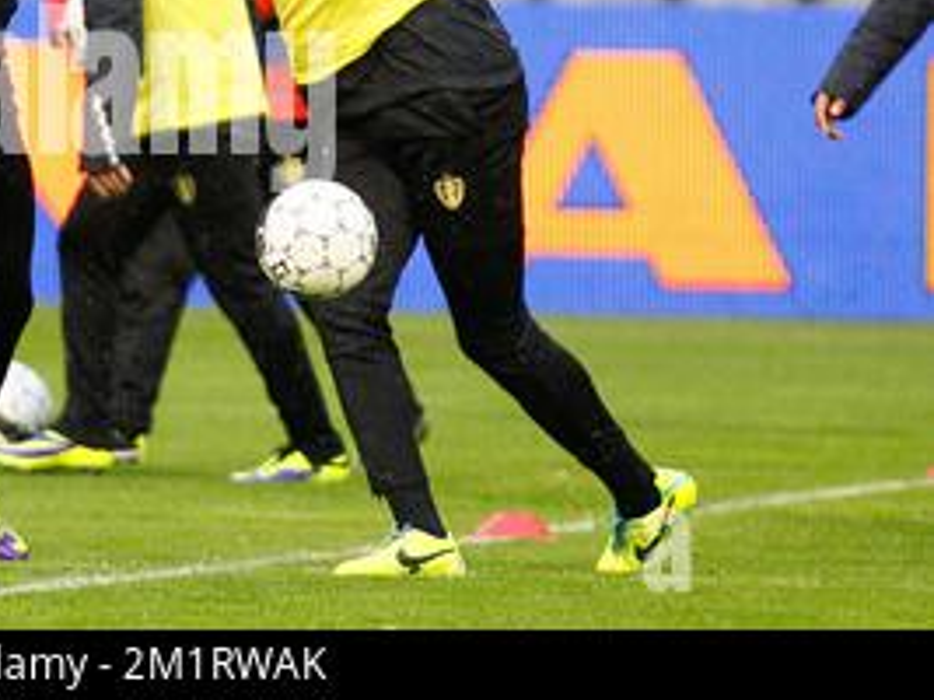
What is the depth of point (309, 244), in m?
9.79
